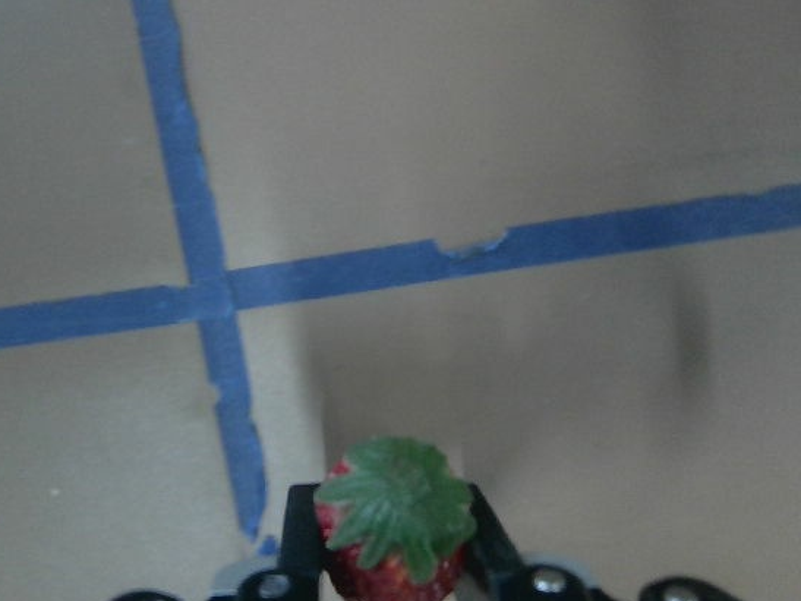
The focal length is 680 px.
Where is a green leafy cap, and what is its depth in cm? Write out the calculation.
Location: (399, 493)
Opposite edges: (345, 462), (444, 558)
Apparent size = sqrt((444 - 345)^2 + (558 - 462)^2) = 138 px
Physical size: about 2.7 cm
Depth = focal length * physical size / apparent size = 680 * 2.7 / 138 = 13.3 cm
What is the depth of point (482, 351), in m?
0.16
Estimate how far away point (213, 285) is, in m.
0.17
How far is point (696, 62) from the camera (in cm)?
15.0
